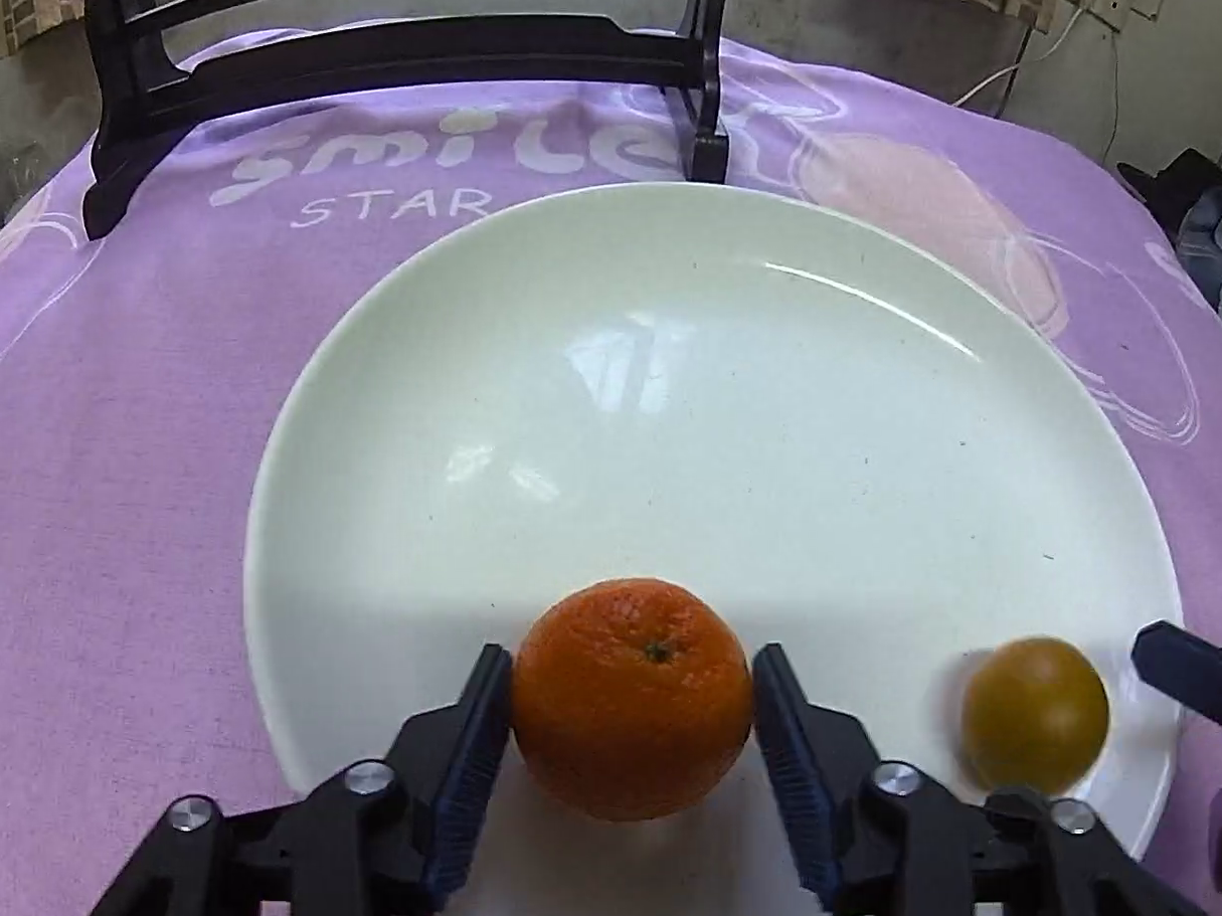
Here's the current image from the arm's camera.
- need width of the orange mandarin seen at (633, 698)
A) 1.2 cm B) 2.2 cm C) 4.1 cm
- C
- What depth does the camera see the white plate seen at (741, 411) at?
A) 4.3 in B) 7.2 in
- B
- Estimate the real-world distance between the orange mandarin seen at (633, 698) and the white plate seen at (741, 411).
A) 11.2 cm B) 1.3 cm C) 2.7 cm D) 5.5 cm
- A
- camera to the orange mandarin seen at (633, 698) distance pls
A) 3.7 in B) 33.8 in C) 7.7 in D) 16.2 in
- A
